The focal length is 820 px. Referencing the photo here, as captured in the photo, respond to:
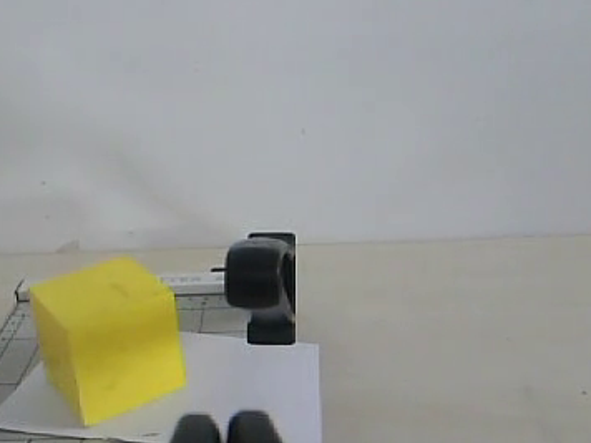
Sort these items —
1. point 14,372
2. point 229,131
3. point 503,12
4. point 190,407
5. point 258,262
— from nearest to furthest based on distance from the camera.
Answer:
1. point 258,262
2. point 190,407
3. point 14,372
4. point 503,12
5. point 229,131

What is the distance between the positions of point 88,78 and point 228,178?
0.141 metres

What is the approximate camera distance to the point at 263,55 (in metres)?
0.653

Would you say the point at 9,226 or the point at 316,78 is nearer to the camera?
the point at 316,78

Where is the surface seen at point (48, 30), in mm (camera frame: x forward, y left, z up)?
(648, 197, 153)

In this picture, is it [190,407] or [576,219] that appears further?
[576,219]

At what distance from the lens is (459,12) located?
63.7 centimetres

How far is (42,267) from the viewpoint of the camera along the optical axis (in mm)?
701

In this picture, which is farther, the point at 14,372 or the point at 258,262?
the point at 14,372

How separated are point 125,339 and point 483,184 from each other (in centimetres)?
37.9

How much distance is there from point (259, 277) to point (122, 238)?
1.592 ft

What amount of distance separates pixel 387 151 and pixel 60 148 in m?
0.276

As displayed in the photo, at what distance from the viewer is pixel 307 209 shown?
70.8 centimetres

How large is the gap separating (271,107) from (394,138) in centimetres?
10.3

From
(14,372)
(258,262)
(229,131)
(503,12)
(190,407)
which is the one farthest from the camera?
(229,131)

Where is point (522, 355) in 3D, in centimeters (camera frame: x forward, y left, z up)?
(54.0, -14.5, -8.7)

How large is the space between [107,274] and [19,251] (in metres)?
0.314

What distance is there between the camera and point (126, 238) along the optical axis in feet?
2.379

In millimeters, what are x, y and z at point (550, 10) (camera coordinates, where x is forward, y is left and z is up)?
(635, -187, 155)

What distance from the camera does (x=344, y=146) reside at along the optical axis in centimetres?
68.3

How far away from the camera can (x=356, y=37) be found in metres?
0.645

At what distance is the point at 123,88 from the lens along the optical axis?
66.6 centimetres

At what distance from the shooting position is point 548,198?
69.8 centimetres
